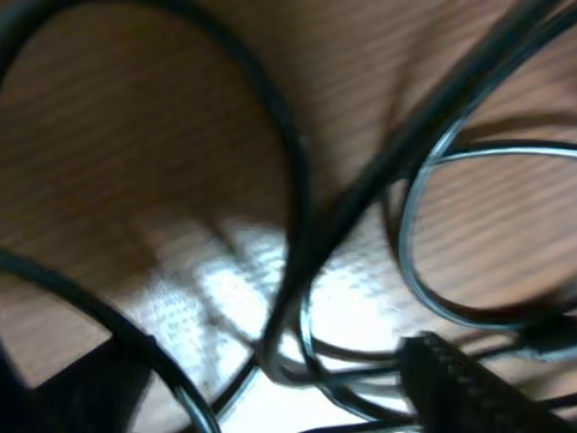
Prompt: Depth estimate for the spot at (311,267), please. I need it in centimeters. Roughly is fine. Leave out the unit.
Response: 12

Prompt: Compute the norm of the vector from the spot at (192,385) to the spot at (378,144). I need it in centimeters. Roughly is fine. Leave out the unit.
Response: 9

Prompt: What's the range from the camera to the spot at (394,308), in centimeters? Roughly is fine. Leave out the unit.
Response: 13

